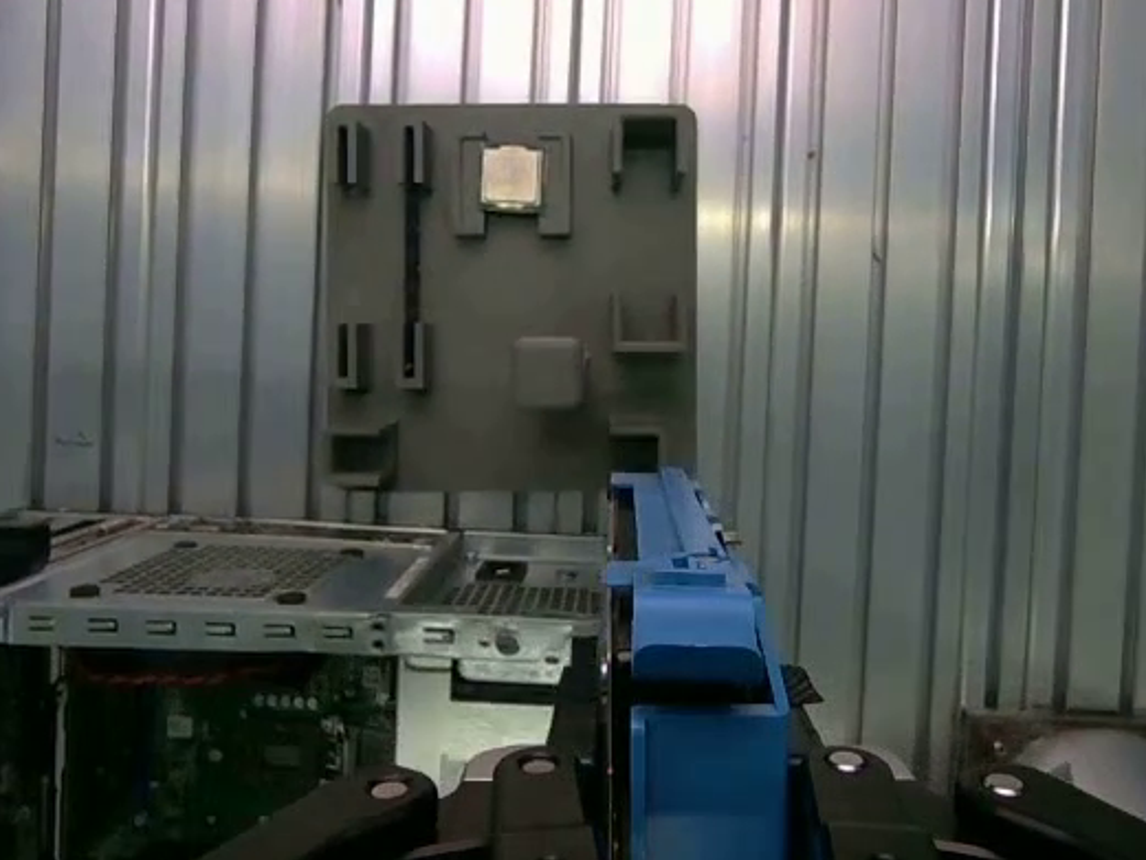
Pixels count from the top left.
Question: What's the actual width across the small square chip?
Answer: 34 mm.

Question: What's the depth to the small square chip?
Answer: 476 mm.

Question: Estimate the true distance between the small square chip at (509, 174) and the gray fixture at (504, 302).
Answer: 70 mm.

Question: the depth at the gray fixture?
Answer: 489 mm.

